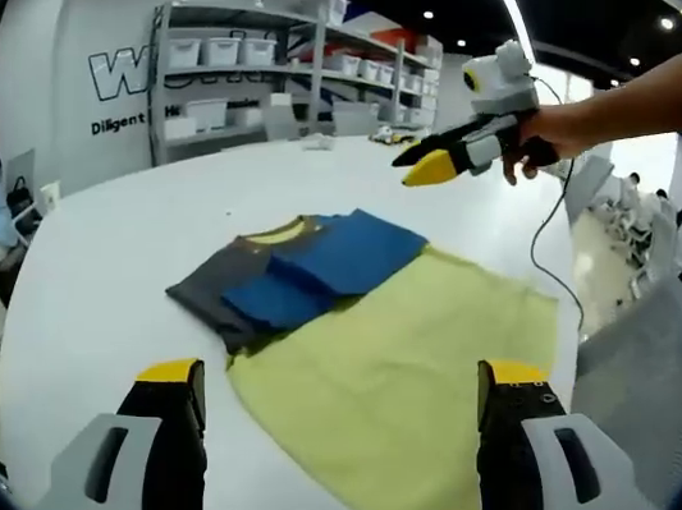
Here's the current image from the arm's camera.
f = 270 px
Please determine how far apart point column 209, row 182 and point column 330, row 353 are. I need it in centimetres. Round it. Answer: 59 centimetres
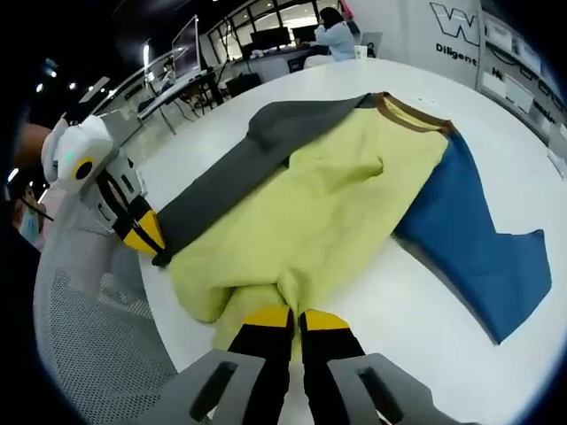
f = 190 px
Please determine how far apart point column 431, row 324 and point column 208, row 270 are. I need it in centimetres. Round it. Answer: 18 centimetres
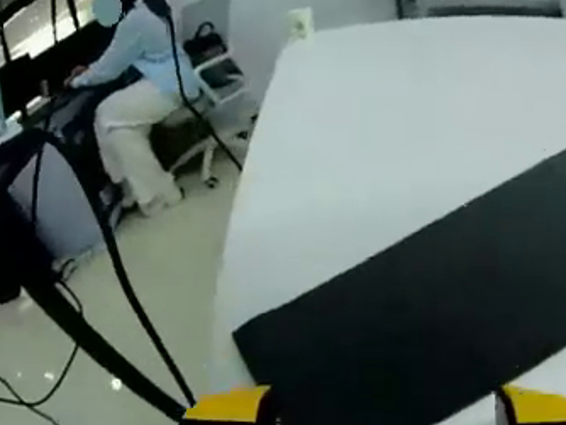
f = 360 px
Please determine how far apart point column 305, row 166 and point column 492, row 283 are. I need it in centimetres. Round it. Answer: 18 centimetres
